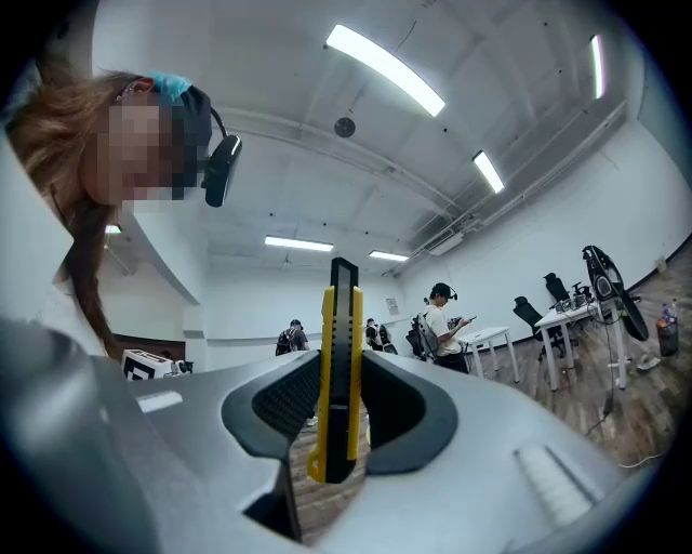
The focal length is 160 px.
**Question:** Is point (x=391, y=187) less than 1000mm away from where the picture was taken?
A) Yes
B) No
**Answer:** B) No

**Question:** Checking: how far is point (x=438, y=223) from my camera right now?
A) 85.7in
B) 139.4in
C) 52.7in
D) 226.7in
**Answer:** B) 139.4in

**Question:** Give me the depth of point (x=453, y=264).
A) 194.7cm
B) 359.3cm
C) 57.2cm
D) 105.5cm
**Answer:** B) 359.3cm

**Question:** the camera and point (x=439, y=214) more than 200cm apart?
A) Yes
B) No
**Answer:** A) Yes

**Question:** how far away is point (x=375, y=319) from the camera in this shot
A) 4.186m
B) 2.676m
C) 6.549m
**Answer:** A) 4.186m

